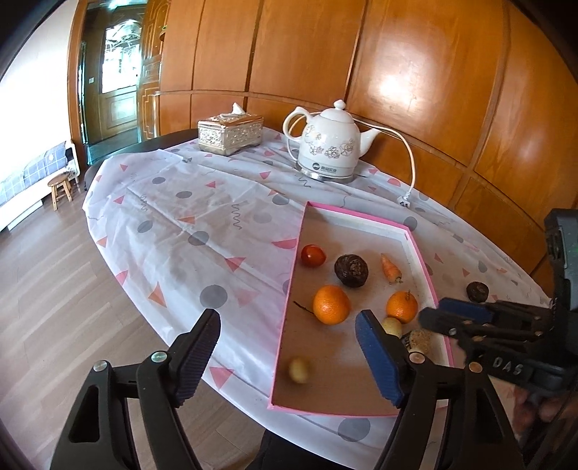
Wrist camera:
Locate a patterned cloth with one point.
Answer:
181,224
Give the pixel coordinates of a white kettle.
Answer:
331,150
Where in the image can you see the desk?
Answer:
202,231
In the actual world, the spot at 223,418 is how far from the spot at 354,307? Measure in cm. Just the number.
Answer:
59.9
